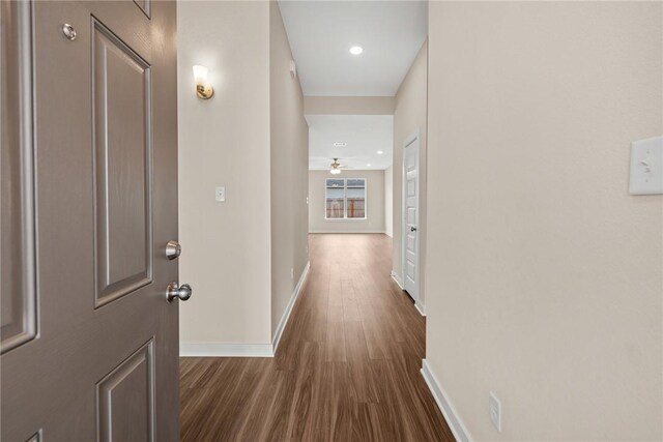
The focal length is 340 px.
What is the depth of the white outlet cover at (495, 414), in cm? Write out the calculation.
Edge pixels: (490, 391), (499, 431)
Actual span ≈ 15.9 cm
Span in the image = √((499 - 490)² + (431 - 391)²) = 41 px
Distance = focal length × actual span / span in the image = 340 × 15.9 / 41 = 131.9 cm
